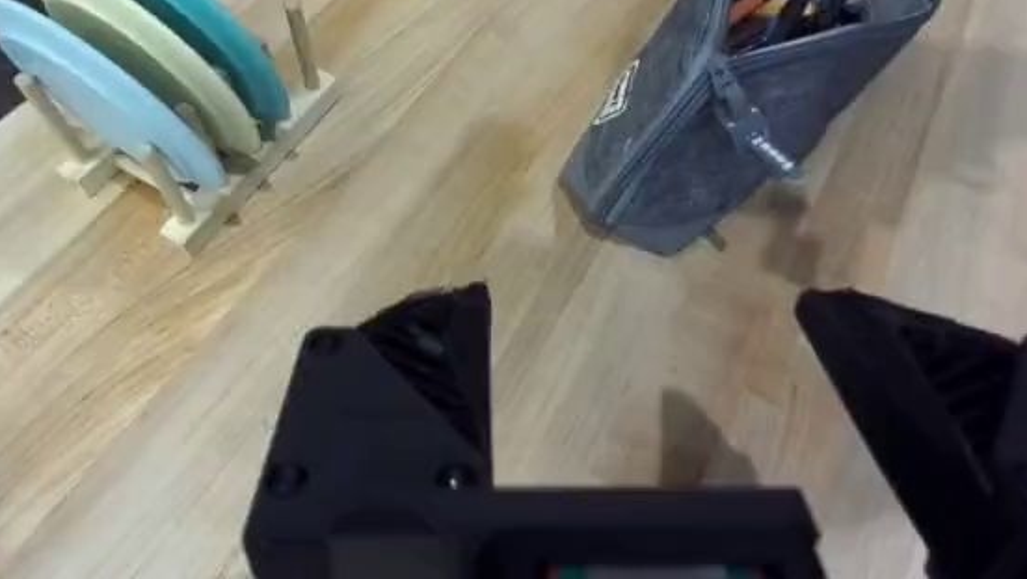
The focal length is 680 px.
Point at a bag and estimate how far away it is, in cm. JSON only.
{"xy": [711, 121], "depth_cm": 31.1}
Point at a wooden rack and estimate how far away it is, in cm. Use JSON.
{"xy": [95, 166], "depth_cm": 34.2}
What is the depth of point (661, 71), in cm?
32.4
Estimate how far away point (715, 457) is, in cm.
30.8
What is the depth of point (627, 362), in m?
0.328
